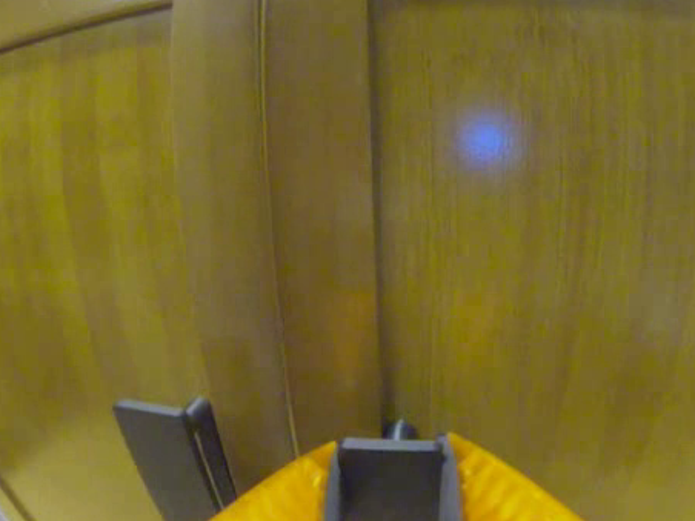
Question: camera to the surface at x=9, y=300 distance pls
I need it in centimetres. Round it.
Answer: 19

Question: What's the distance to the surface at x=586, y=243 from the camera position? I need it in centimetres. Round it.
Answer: 13

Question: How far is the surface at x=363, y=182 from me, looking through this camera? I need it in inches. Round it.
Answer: 5

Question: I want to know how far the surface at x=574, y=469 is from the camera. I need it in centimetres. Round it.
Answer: 17

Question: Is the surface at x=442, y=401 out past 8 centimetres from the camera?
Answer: yep

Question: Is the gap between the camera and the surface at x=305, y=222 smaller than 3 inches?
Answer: nope

